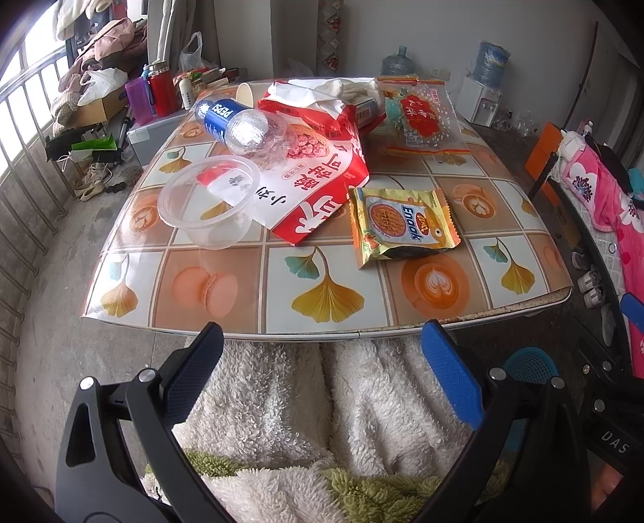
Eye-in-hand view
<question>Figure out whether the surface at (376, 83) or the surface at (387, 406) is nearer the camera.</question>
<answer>the surface at (387, 406)</answer>
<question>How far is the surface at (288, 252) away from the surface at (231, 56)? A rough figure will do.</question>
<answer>131 cm</answer>
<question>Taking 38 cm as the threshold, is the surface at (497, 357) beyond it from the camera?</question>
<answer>yes</answer>
